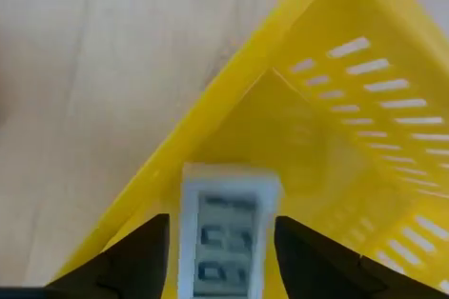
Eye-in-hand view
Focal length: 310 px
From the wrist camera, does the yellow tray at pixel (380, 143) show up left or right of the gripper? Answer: In the photo, the yellow tray at pixel (380, 143) is found to the right of the gripper.
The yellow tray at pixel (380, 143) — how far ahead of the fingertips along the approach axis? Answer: Ignoring sideways offset, the yellow tray at pixel (380, 143) is ahead of the fingertips along the gripper's pointing direction by 0.9 centimeters.
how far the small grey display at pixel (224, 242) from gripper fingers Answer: The straight-line distance between the gripper tips and the small grey display at pixel (224, 242) is 1.0 centimeters.
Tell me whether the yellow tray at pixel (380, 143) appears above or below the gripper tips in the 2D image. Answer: In the 2D image, the yellow tray at pixel (380, 143) is above the gripper tips.
